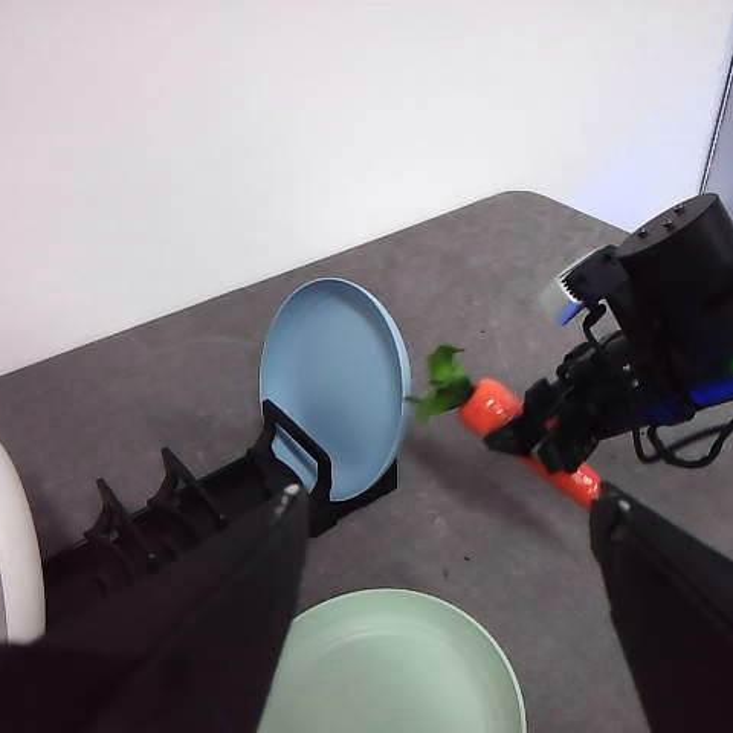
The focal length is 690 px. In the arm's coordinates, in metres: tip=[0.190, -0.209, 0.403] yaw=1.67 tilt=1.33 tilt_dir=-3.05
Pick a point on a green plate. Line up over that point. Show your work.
Green plate: pixel (394, 669)
Going straight down, the gripper lands: below the picture
Error right in the picture ≈ -0.030 m
Error up in the picture ≈ 0.208 m
Picture right, in the arm's axes = (cos(yaw), sin(yaw)) = (cos(1.67), sin(1.67)) = (-0.099, 0.995)
Picture up, in the arm's axes = (-sin(yaw), cos(yaw)) = (-0.995, -0.099)
Move = error right · picture right + error up · picture up = -0.030 · (-0.099, 0.995) + 0.208 · (-0.995, -0.099) = (-0.204, -0.050) m
New position = tip + move = (0.190, -0.209) + (-0.204, -0.050) = (-0.014, -0.259) m
Length of the move = √((-0.204)² + (-0.050)²) = 0.210 m
Already lined up (within 0.02 m)? 0.210 ≥ 0.02, so no
